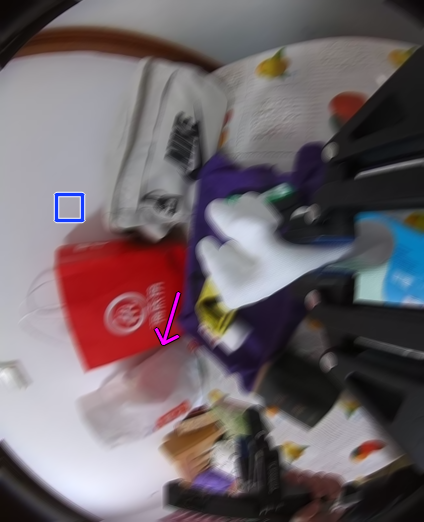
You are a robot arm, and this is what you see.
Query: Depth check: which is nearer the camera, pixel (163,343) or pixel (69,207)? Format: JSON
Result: {"answer": "pixel (69,207)"}
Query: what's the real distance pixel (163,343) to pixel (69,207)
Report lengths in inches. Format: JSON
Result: {"answer_in": 15}
